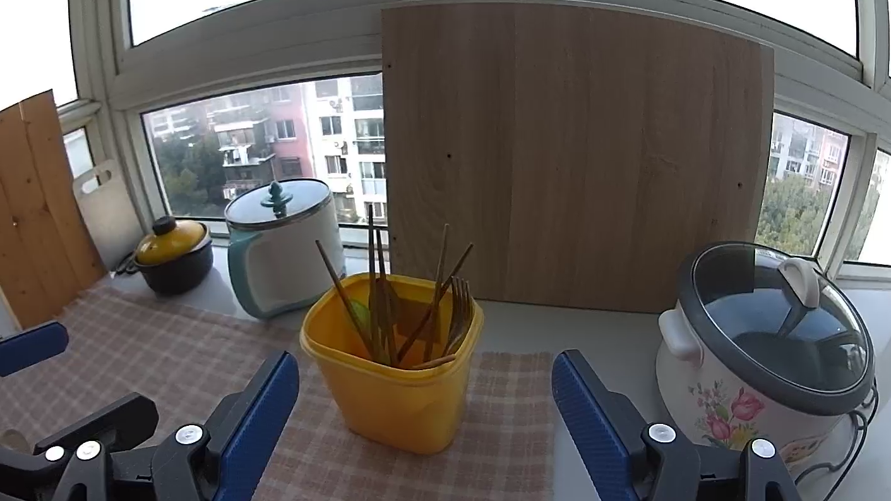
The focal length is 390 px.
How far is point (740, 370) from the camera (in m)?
0.227
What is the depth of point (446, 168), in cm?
50.6
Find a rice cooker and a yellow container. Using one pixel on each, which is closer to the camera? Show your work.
Rice cooker: at (276, 222), depth ≈ 48.4 cm
Yellow container: at (410, 410), depth ≈ 29.7 cm
Depths: 29.7 < 48.4
Closer: yellow container
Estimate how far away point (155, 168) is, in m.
0.770
